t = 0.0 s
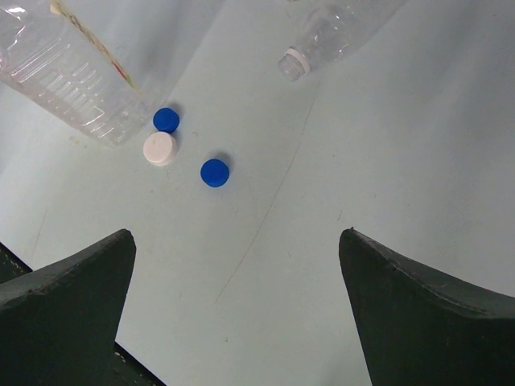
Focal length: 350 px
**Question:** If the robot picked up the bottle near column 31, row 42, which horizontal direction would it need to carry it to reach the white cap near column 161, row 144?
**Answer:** Right.

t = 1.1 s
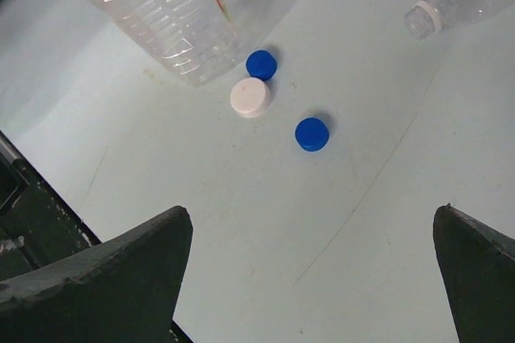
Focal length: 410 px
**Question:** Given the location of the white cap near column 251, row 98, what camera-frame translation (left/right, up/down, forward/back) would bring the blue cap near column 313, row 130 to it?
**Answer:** Left by 61 millimeters; up by 33 millimeters; forward by 26 millimeters.

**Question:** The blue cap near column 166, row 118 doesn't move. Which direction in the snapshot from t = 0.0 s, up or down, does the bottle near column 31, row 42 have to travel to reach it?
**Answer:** Down.

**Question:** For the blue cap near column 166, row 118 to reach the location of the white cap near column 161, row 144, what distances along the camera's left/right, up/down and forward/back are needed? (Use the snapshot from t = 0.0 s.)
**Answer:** Left by 4 millimeters; down by 32 millimeters; back by 8 millimeters.

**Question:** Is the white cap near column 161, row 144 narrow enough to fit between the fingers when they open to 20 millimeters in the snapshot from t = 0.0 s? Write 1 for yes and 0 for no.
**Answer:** 0

